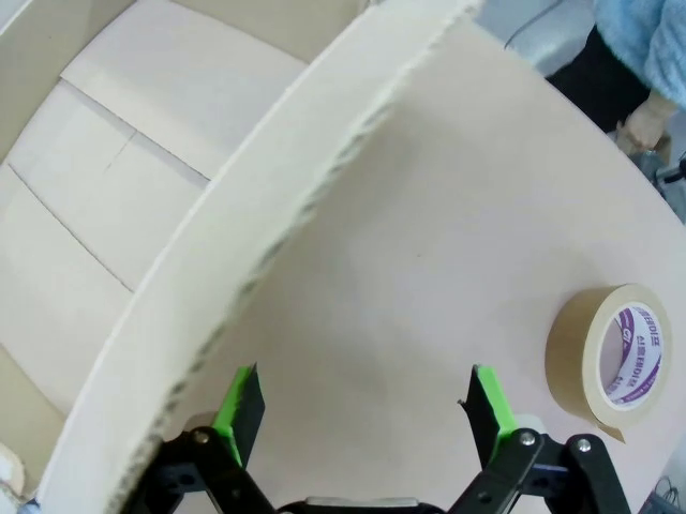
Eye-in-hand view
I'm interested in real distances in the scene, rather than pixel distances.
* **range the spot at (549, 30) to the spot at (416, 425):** 189.3 cm
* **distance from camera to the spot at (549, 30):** 137.0 cm
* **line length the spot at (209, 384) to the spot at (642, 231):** 40.1 cm
